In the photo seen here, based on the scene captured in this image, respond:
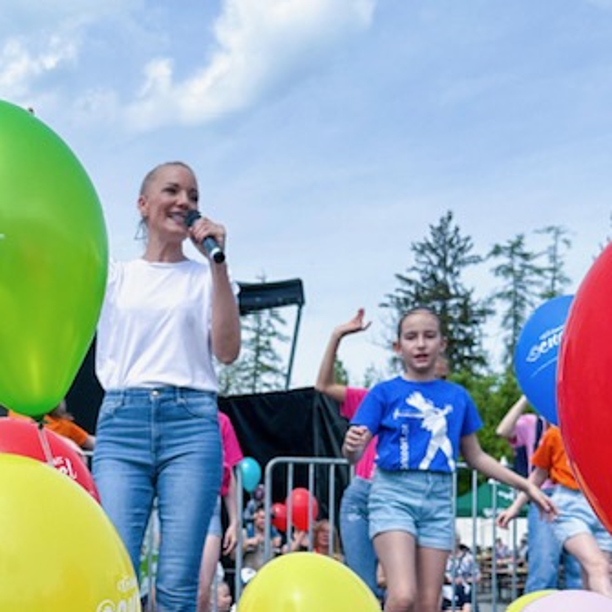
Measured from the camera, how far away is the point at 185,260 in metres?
3.07

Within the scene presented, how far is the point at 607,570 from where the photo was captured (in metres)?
4.83

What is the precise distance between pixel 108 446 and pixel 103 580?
4.86 ft

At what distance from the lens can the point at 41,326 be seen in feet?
7.38

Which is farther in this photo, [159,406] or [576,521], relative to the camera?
[576,521]

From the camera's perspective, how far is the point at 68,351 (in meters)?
2.38

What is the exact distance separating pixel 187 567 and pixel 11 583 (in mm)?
1539

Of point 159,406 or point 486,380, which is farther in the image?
point 486,380

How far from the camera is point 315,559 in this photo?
3.14 metres

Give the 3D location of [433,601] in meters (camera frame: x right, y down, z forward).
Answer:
(0.49, 1.13, 4.02)

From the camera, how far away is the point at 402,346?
14.0ft

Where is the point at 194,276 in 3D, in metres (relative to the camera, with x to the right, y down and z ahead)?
(-0.32, -0.08, 3.02)

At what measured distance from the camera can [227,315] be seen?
2940 millimetres

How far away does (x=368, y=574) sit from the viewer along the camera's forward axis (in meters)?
4.66

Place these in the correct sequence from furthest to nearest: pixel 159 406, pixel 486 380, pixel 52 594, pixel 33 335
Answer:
pixel 486 380 → pixel 159 406 → pixel 33 335 → pixel 52 594

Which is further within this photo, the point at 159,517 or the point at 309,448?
the point at 309,448

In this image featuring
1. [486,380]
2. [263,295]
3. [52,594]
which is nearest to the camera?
[52,594]

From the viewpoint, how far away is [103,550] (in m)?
1.50

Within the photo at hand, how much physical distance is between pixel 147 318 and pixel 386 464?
1489 mm

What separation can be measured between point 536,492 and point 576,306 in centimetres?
337

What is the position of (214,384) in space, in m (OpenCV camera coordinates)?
(-0.26, 0.22, 3.01)

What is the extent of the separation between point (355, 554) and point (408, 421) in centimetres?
87

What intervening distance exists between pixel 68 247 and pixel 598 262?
1.19m
